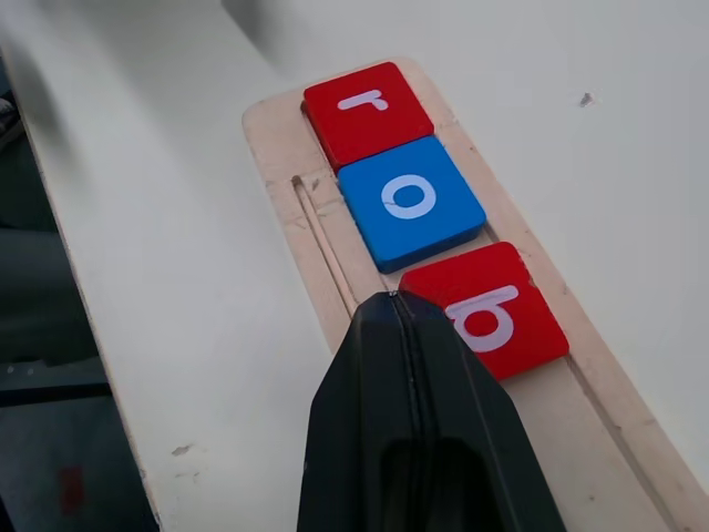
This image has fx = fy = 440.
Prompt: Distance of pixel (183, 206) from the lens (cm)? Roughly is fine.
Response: It's 13cm away.

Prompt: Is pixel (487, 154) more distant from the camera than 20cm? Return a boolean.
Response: False

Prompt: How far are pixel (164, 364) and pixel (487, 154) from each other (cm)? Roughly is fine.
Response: I get 11cm.

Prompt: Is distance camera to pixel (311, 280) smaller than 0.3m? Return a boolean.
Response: True

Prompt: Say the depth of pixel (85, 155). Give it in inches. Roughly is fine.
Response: 6in.

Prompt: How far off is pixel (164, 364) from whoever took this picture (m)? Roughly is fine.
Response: About 0.12m from the camera.

